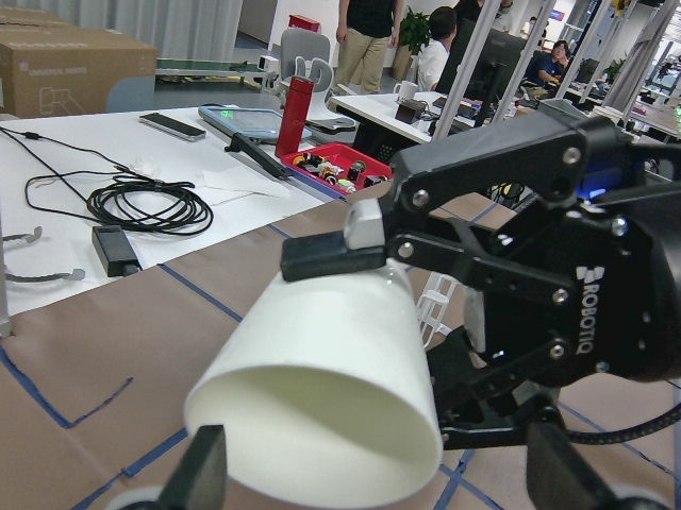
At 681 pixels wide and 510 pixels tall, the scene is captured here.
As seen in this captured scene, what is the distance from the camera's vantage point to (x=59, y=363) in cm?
48.0

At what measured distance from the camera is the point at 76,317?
534 mm

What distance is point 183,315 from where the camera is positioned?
593mm

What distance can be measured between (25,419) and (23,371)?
0.055m

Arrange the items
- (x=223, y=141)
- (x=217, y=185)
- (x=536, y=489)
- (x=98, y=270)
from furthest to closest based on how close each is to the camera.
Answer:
(x=223, y=141), (x=217, y=185), (x=98, y=270), (x=536, y=489)

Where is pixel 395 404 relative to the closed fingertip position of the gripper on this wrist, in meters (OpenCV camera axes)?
(0.010, 0.006, 0.051)

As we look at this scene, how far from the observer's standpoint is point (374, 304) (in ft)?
0.692

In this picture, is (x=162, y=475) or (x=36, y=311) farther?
(x=36, y=311)

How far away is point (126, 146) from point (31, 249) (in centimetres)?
41.7

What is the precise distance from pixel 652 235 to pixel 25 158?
999 millimetres

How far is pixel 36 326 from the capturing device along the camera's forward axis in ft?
1.663

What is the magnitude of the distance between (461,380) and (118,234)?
0.663 metres

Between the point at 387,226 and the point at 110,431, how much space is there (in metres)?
0.364

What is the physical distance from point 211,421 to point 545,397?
17.0 cm

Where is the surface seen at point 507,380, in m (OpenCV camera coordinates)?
(0.077, 0.061, 0.235)

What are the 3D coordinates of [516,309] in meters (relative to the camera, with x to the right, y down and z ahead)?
(0.079, 0.026, 0.228)

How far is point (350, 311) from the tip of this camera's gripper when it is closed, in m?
0.054

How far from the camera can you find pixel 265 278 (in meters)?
0.709

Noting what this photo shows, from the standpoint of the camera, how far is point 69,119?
3.511 ft

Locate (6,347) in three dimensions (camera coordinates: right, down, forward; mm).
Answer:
(-328, 91, 475)

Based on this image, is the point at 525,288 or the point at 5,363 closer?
the point at 525,288

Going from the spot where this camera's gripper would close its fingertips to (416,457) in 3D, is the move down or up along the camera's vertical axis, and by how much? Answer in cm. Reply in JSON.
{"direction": "down", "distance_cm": 2.4}

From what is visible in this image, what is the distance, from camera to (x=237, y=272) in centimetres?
69.9

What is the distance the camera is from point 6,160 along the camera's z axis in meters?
0.867

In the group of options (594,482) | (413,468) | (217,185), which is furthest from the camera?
(217,185)

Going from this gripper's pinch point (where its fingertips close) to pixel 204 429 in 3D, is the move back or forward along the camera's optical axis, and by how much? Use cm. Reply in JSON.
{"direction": "back", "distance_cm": 2.2}

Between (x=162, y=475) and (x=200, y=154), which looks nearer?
(x=162, y=475)
